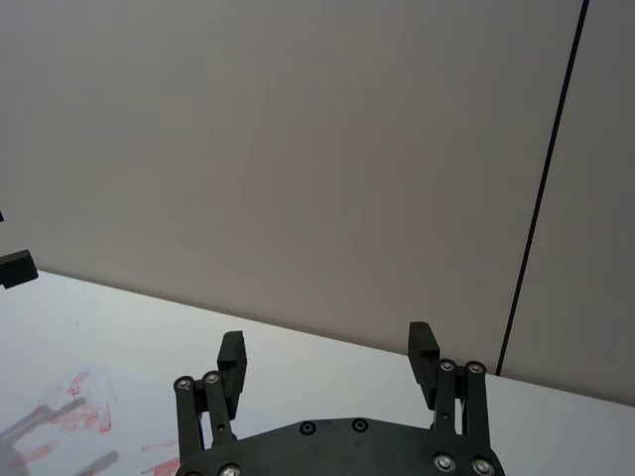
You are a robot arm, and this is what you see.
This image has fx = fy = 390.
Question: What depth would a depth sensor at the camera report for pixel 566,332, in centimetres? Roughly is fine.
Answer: 39

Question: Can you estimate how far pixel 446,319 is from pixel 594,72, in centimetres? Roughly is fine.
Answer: 26

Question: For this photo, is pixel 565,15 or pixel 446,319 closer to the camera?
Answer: pixel 565,15

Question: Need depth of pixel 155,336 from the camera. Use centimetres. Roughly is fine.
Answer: 47

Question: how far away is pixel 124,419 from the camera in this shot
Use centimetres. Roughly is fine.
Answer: 37

